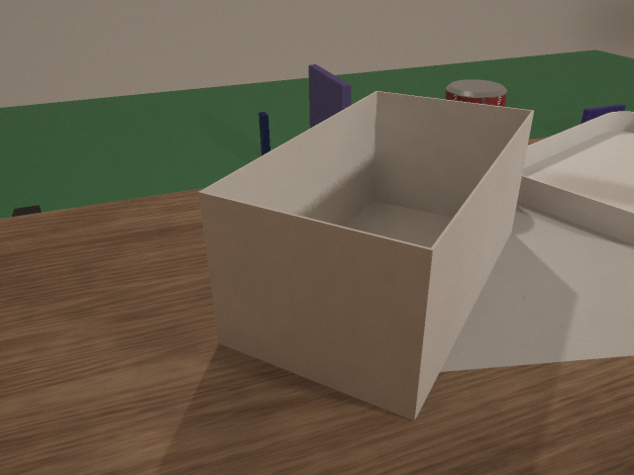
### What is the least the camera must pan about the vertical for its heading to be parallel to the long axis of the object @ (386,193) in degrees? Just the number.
30

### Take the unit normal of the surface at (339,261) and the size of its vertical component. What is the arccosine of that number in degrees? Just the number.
90

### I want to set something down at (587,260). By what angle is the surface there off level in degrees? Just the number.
0

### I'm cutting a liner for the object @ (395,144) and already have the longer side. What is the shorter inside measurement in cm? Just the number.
15.5

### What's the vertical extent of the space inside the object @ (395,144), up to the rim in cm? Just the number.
12.6

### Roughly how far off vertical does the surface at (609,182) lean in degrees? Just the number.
90

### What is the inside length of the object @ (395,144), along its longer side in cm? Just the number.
28.2

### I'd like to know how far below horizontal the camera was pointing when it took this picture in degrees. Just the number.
29

